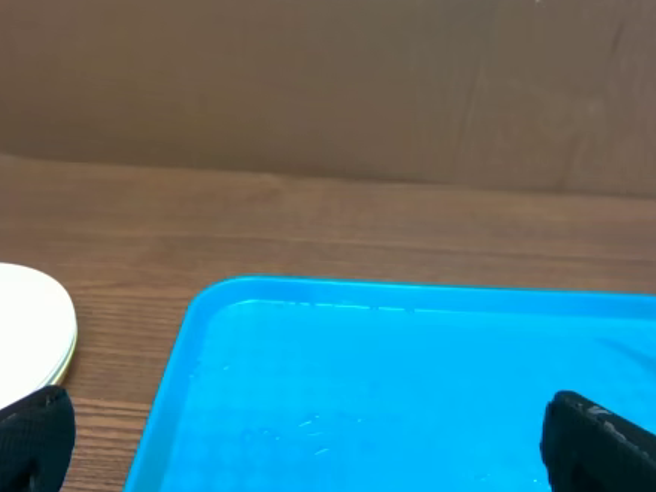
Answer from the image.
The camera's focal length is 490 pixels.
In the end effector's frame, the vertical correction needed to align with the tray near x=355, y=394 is 5.9 in down.
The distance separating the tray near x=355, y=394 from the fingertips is 8.8 in.
